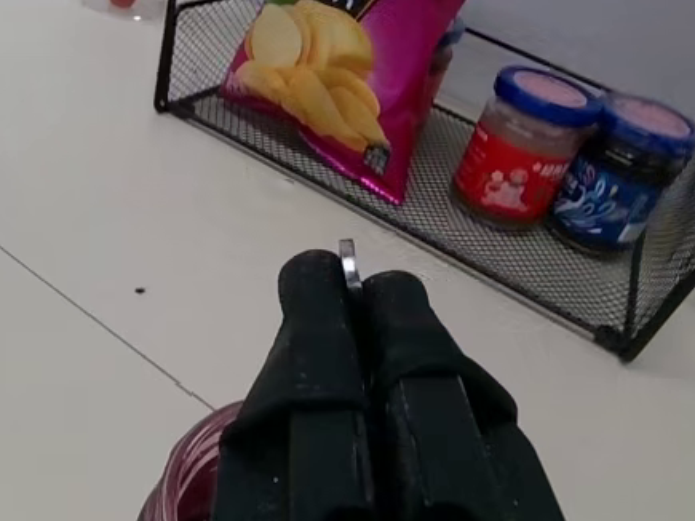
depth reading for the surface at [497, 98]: 35.9 cm
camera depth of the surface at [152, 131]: 35.8 cm
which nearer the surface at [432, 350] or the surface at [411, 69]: the surface at [432, 350]
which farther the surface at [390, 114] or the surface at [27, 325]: the surface at [390, 114]
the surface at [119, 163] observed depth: 32.2 cm
